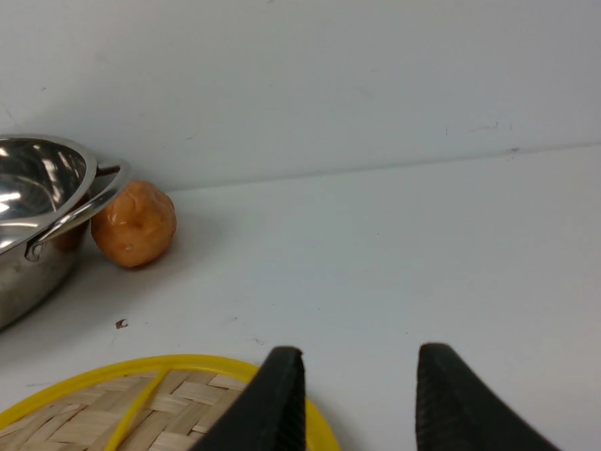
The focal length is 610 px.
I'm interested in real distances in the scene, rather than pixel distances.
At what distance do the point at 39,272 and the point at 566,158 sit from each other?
1.474 feet

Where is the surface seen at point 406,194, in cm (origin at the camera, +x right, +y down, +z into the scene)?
(9.3, -2.7, 53.2)

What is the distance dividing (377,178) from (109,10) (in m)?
0.27

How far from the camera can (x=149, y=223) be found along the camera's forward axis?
470mm

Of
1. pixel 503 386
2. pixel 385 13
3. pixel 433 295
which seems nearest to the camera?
pixel 503 386

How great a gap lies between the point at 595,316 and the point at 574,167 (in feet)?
0.68

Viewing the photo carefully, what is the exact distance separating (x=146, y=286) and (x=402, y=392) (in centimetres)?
22.1

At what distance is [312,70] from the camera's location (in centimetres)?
53.7

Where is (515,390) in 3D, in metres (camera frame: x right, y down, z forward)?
(0.118, 0.090, 0.327)

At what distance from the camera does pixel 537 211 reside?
1.575 feet

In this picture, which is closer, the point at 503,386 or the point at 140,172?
the point at 503,386

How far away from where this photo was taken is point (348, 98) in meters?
0.55

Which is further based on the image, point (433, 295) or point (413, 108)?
point (413, 108)

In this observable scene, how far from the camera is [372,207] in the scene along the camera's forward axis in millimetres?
522

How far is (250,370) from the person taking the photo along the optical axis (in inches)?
14.01

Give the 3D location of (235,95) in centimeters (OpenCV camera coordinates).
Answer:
(-5.8, -11.7, 55.3)

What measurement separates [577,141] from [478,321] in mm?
277

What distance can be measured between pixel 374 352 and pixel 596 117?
34.1 centimetres

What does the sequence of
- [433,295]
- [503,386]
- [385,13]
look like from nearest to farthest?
1. [503,386]
2. [433,295]
3. [385,13]

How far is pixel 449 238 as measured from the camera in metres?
0.46

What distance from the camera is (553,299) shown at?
1.268 ft

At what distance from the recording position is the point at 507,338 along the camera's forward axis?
1.187 feet

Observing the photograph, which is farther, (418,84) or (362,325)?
(418,84)
